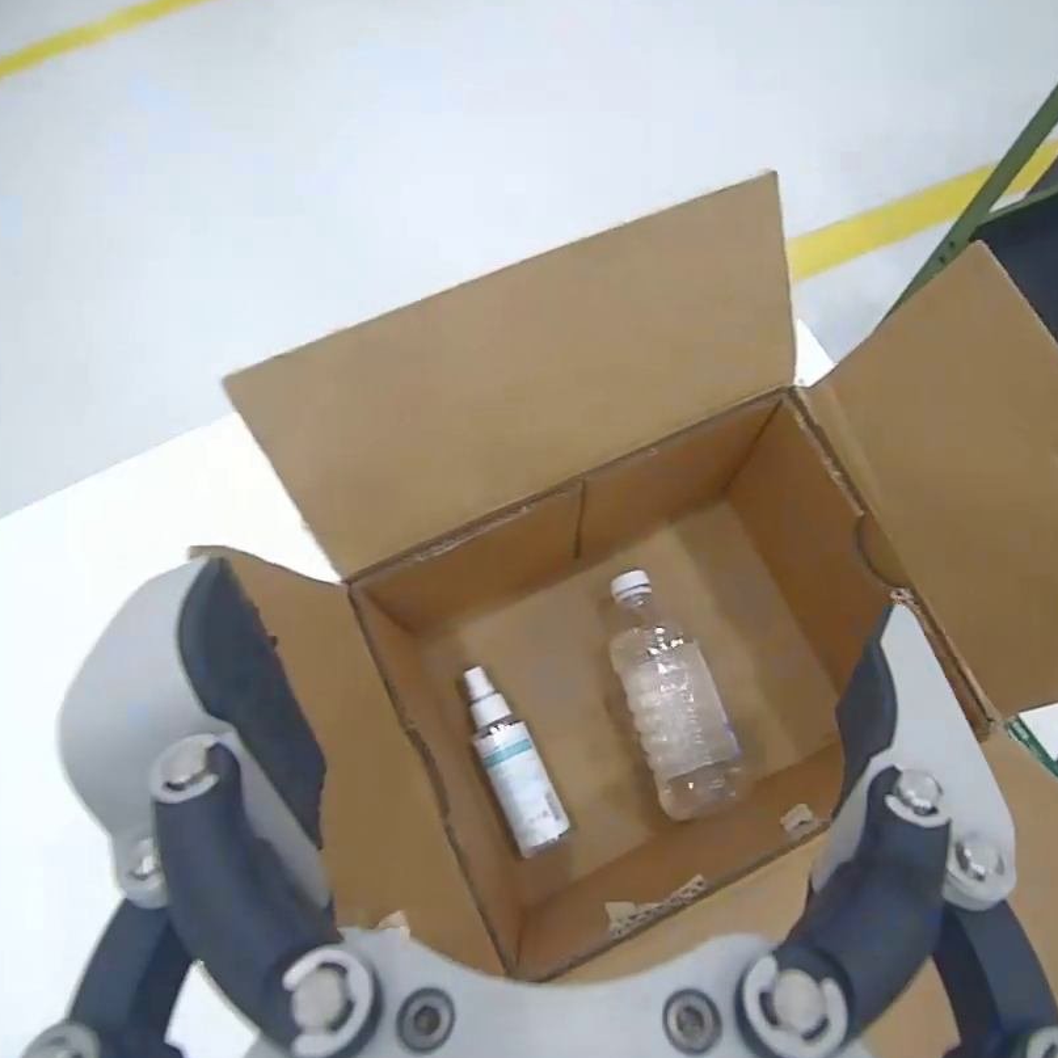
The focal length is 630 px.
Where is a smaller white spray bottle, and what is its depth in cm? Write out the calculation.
Pixel: (518, 761)
Endpoints: (471, 668), (547, 844)
Apparent size = √((547 - 471)² + (844 - 668)²) = 192 px
Physical size ≈ 13.7 cm
Depth = focal length × physical size / apparent size = 630 × 13.7 / 192 = 45.0 cm
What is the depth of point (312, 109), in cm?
141.3
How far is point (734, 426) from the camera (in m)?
0.409
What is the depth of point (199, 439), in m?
0.548
